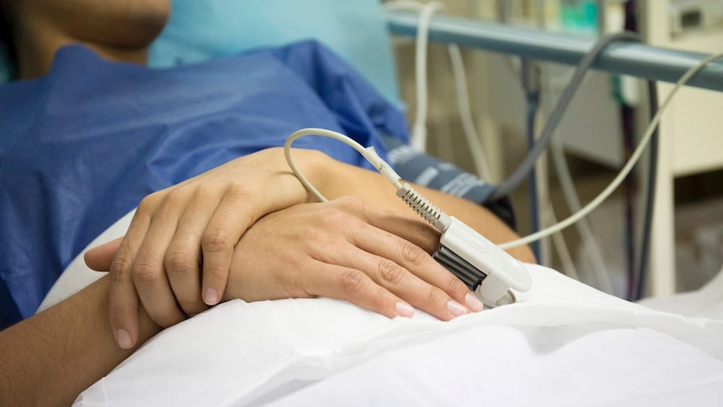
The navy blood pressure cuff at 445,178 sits 37.4 in from the camera.
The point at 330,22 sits 47.9 in from the camera.
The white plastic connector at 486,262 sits 24.8 in from the camera.
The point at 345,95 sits 40.3 in from the camera.
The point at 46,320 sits 27.0 in from the camera.
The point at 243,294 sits 26.1 in from the camera.
